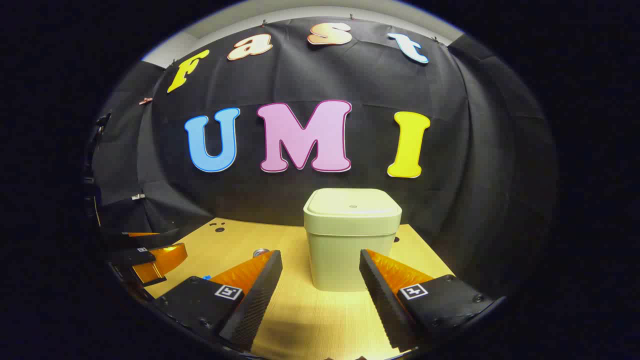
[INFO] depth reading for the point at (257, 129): 0.54 metres.
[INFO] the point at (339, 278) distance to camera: 0.30 metres.
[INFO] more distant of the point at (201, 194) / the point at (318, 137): The point at (201, 194).
